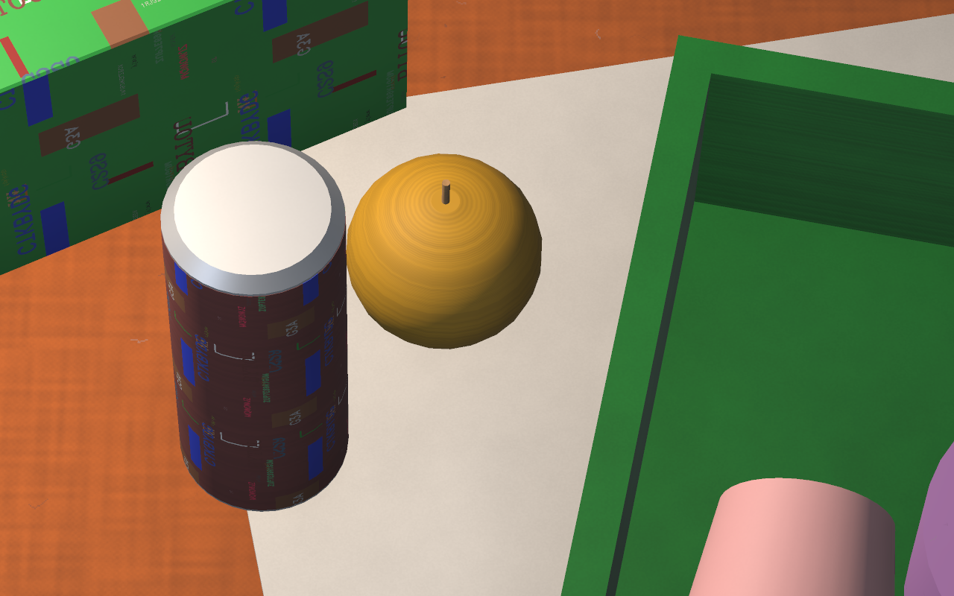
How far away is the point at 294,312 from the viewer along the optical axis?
1.049 meters

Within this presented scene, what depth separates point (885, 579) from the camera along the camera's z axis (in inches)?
42.01

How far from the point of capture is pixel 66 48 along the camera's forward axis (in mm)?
1120

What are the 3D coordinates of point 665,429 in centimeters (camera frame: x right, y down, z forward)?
(6.0, 4.2, 116.2)

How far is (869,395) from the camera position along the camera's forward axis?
46.09 inches

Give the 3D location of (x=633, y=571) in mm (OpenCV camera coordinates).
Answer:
(49, 85, 1135)

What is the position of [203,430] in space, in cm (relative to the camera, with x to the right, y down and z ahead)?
(-8.3, 4.0, 111.2)

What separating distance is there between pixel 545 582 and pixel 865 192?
169 mm

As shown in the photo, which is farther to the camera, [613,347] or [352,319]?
[352,319]

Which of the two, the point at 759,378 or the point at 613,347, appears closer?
the point at 613,347

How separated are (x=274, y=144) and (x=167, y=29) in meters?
0.085

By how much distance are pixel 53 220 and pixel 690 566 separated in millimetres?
234

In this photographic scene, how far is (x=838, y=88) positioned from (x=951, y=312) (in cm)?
9.1

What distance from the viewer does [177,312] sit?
106.6 centimetres

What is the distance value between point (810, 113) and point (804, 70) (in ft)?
0.048

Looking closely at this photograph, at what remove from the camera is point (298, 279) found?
1038 millimetres

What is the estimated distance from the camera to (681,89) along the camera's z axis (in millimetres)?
1145

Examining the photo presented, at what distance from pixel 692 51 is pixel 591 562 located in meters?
0.186

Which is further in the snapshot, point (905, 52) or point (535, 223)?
point (905, 52)

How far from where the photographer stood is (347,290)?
119.1 centimetres

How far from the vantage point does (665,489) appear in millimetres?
1151
